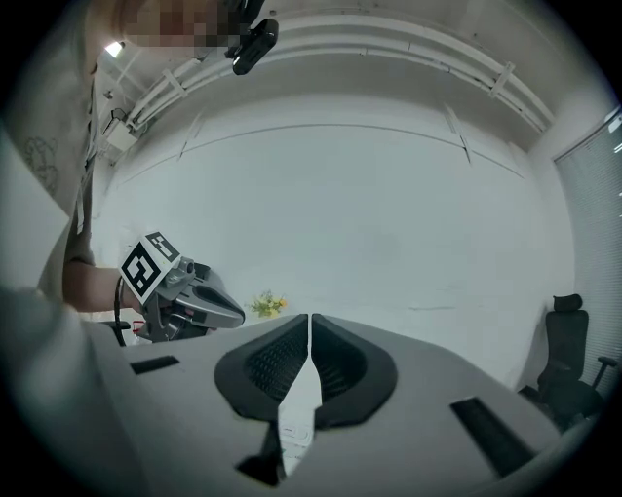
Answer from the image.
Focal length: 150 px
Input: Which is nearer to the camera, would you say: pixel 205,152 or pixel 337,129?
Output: pixel 337,129
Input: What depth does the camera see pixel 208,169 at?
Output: 902 mm
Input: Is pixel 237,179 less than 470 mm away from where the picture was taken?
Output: nope
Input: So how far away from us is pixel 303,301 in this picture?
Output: 691 mm
